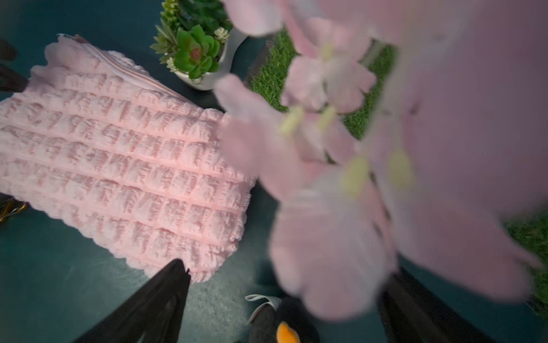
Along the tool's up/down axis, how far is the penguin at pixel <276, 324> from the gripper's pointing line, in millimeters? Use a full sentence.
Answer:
To line the gripper up with the penguin at pixel <276, 324> in its own frame, it must move 105 mm down.
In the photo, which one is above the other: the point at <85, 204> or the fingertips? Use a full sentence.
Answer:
The point at <85, 204> appears above the fingertips in the photo.
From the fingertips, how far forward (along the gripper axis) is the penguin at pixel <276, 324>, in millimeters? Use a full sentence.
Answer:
In the gripper's forward direction, the gap from the tips to the penguin at pixel <276, 324> measures 31 mm.
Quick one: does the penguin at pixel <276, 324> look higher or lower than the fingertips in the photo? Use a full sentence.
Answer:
In the photo, the penguin at pixel <276, 324> appears lower than the fingertips.
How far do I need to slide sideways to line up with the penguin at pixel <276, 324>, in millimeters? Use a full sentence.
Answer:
Compared with the fingertips, the penguin at pixel <276, 324> sits off to the side by 3 mm to the left.
